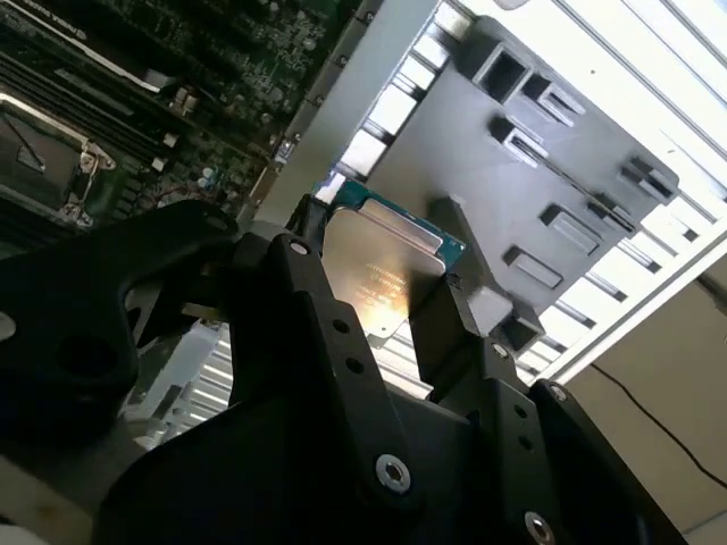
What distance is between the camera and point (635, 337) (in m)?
1.501

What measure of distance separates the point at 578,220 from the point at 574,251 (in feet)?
0.098

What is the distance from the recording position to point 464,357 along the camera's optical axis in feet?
0.388

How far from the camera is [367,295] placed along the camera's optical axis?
0.475ft

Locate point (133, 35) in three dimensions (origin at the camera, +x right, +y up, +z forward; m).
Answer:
(-0.148, 0.152, 0.287)

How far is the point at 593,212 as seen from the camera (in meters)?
0.376

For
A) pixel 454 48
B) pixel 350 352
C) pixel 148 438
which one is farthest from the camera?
pixel 454 48

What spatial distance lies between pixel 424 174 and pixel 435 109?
0.050m

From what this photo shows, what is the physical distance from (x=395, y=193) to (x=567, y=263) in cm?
17.2

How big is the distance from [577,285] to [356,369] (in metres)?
0.404

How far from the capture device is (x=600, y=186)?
0.366m

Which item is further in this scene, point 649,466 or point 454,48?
point 649,466

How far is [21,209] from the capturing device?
349mm

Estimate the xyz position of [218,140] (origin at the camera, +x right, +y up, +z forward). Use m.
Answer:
(-0.104, 0.095, 0.324)

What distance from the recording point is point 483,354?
0.114 m

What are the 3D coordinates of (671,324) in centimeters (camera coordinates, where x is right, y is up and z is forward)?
(102.4, -17.4, 147.2)

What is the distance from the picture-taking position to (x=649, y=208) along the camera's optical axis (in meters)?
0.377

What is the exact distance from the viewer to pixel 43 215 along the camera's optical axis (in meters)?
0.351

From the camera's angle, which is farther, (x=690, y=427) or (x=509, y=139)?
(x=690, y=427)

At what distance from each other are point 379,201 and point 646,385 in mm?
1862

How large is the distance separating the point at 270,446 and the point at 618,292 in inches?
17.73

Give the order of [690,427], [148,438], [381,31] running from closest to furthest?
[381,31] → [148,438] → [690,427]

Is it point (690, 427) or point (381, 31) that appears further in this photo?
point (690, 427)
